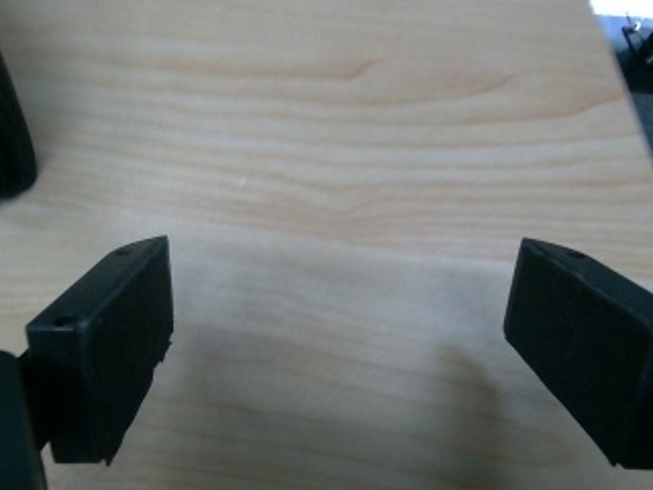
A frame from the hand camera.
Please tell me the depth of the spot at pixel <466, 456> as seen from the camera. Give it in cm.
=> Approximately 10.8 centimeters.
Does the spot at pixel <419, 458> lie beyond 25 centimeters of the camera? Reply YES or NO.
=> NO
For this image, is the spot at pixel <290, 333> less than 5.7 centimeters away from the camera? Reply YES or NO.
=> NO
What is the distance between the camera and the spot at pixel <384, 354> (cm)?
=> It's roughly 11.8 centimeters from the lens.
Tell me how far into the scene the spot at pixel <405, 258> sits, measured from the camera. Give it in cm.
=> It's about 13.2 centimeters away.
